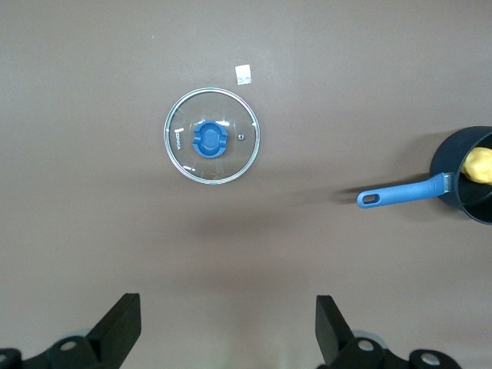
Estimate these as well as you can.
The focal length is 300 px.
Reading the picture as a north-up map, is the lid further north than the small white tag at [244, 74]?
Answer: No
Turn the image a quarter turn anticlockwise: which of the small white tag at [244, 74] or the lid is then nearer the left-hand edge?
Answer: The small white tag
